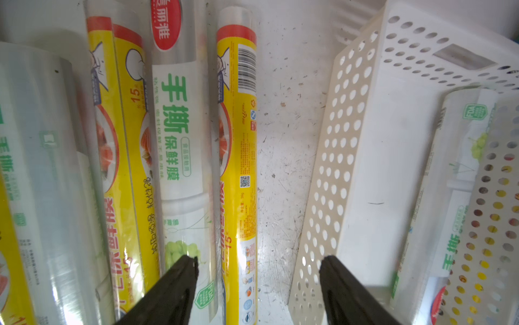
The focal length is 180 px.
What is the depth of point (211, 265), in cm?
17.9
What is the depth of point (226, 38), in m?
0.166
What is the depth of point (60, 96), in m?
0.145
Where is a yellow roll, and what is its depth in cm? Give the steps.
Position in the image: (238, 140)
Endpoints: (219, 165), (256, 164)
Size in pixels = sqrt((256 - 219)^2 + (165 - 164)^2) = 37 px
True size: about 3.7 cm
Distance from the camera = focal length * true size / size in pixels = 180 * 3.7 / 37 = 18.0 cm
